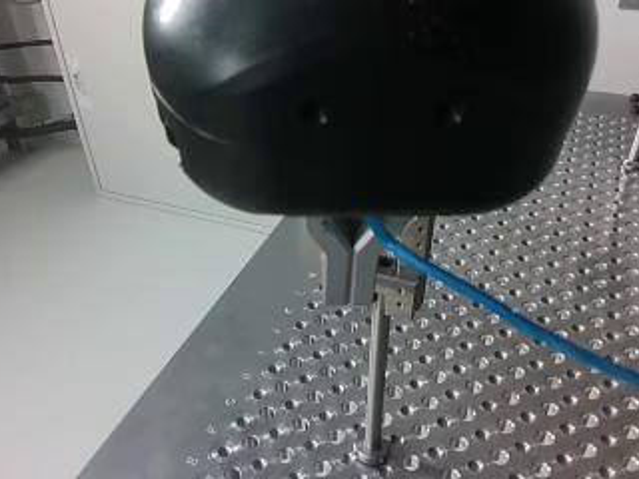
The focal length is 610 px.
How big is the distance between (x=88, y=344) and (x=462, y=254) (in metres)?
1.09

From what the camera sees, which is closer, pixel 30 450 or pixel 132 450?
pixel 132 450

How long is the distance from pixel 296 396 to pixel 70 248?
1.42m

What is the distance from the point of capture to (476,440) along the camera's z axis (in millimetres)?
317

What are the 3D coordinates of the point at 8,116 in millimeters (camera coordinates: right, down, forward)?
(-978, -387, 1900)

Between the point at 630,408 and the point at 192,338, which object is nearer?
the point at 630,408

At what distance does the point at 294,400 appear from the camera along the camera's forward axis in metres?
0.34

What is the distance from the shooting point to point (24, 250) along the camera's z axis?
1.60 m

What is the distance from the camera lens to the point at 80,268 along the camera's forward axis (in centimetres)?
153.4

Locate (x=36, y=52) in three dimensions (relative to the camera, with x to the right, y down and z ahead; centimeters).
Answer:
(-86.5, -57.1, 185.2)

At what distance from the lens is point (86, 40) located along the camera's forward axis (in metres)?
1.50

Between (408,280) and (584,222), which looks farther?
(584,222)

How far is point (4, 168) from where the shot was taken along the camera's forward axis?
6.396ft

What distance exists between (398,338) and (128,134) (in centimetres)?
141.3

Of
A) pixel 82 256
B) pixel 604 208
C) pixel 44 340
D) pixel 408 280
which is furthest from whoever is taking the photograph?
pixel 82 256

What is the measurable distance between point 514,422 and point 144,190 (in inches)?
60.91

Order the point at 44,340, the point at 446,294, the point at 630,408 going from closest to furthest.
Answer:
the point at 630,408 < the point at 446,294 < the point at 44,340

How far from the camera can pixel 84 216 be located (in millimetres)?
1721

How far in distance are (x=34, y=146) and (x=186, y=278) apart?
3.138 ft

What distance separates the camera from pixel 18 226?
1.69 meters

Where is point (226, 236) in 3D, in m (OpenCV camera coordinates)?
(-0.252, -0.008, 1.639)

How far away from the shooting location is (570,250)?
0.45 metres

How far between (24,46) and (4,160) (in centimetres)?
39.1
